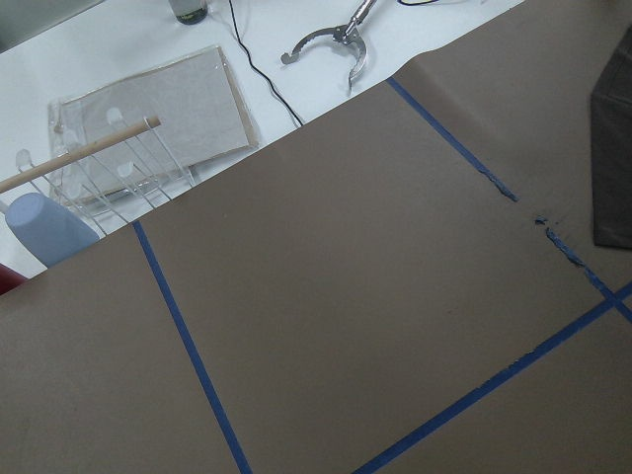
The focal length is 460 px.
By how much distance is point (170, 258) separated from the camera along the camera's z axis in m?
0.570

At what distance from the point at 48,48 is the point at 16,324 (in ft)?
2.215

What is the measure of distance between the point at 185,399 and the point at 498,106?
20.58 inches

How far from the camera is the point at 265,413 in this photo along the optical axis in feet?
1.532

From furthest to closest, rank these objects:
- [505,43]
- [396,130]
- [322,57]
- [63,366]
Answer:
[322,57]
[505,43]
[396,130]
[63,366]

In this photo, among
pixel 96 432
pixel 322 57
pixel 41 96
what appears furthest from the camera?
pixel 41 96

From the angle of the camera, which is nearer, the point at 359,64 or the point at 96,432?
the point at 96,432

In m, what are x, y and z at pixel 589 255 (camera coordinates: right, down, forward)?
(0.292, 0.017, 0.491)

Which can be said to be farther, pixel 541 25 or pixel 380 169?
pixel 541 25

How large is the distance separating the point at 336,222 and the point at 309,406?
0.699 feet

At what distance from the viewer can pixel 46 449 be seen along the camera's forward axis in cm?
48.3

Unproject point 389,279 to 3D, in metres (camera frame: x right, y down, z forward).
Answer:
(0.082, 0.045, 0.513)

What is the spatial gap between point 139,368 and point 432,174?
410 millimetres

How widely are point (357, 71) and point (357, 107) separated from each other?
193 mm

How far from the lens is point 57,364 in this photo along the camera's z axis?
52.7cm

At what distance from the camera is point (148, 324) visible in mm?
533

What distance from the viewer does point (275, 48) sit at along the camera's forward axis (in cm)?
86.7

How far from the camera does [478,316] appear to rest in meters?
0.479

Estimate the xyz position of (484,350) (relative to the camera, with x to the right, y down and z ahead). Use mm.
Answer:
(169, 111, 462)

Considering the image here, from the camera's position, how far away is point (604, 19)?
645 millimetres

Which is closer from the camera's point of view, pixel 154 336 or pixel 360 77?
pixel 154 336

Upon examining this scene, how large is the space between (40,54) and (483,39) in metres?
0.875

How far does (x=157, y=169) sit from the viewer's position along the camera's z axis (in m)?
0.747
